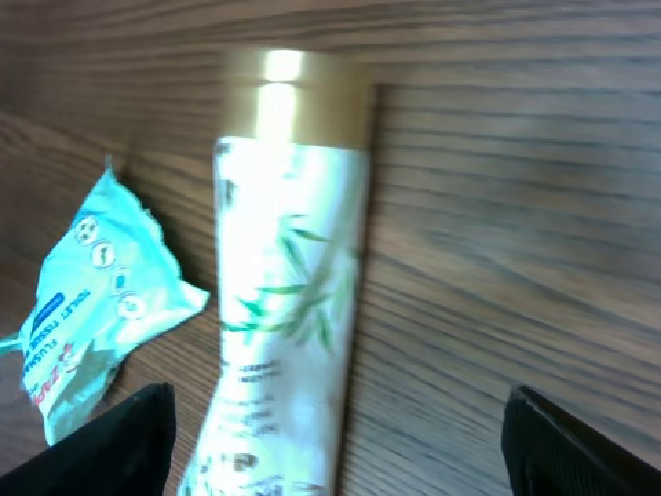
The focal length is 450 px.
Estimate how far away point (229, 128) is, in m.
0.134
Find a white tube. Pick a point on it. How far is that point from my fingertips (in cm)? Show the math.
Where the fingertips would meet: pixel (336, 410), depth ≈ 9.5 cm
White tube: pixel (291, 156), depth ≈ 12.9 cm
Forward = object depth − fingertip depth = 12.9 − 9.5 = 3.4 cm
Right of the fingertips ≈ -1.3 cm
Down from the fingertips ≈ -6.1 cm
Distance = √(forward² + right² + down²) = √(3.4² + (-1.3)² + (-6.1)²) = 7.1 cm
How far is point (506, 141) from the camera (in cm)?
14.4
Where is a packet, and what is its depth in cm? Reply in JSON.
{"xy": [113, 295], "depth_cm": 19.4}
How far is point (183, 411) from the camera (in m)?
0.214
